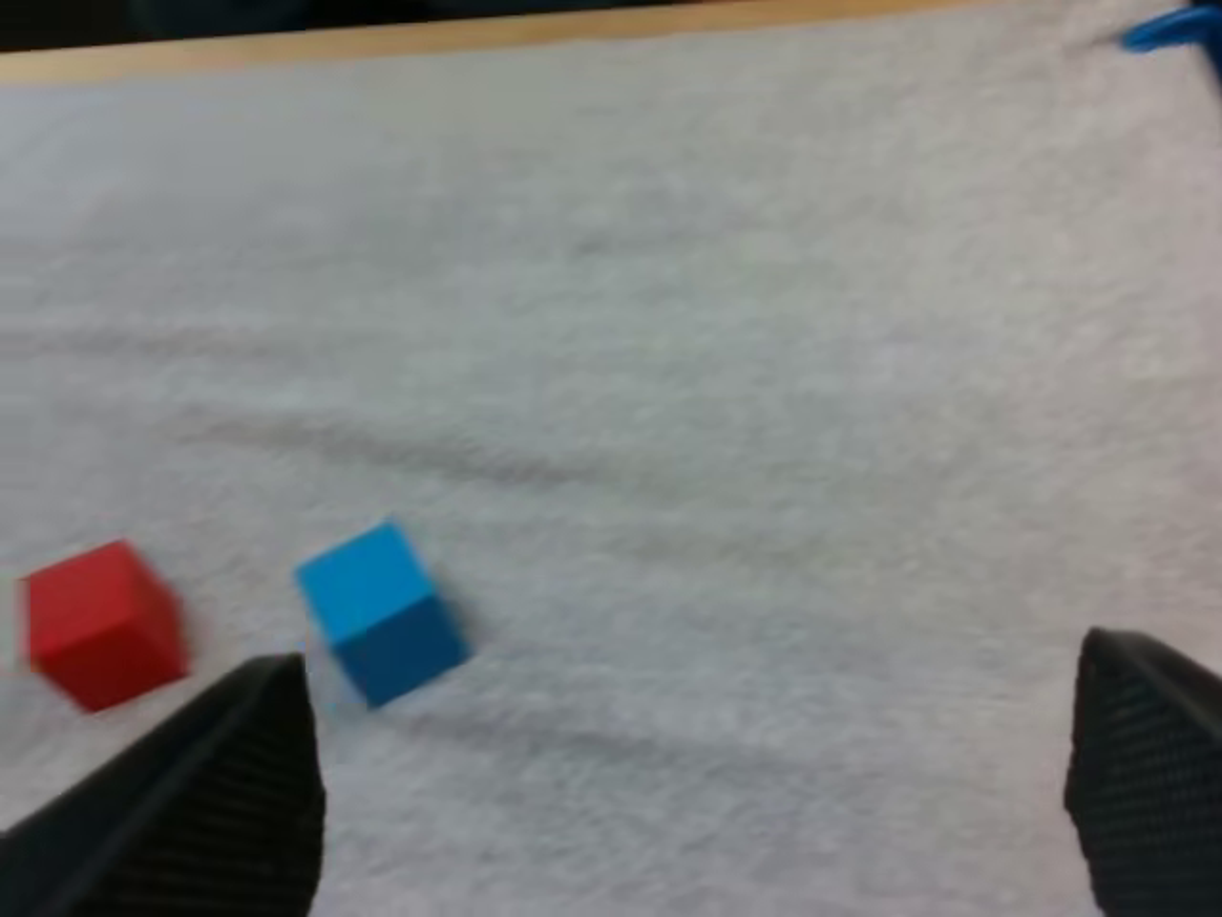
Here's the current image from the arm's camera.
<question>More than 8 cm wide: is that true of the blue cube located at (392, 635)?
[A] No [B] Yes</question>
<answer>A</answer>
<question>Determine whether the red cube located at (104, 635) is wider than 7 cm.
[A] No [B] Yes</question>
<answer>A</answer>
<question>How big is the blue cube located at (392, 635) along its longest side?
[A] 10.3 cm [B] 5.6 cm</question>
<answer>B</answer>
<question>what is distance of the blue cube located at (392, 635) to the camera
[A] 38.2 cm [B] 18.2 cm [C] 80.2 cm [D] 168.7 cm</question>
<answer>A</answer>
